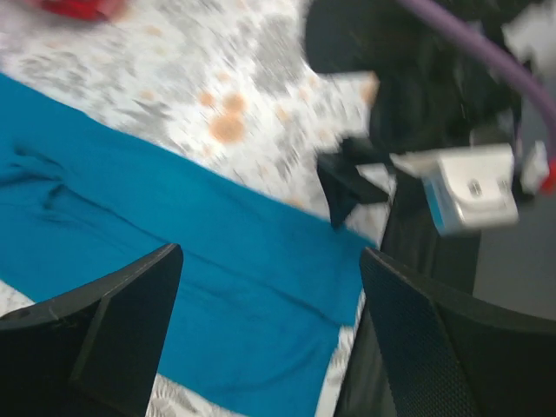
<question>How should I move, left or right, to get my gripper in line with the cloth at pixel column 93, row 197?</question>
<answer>Left</answer>
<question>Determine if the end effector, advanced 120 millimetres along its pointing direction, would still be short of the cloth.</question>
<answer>Yep</answer>
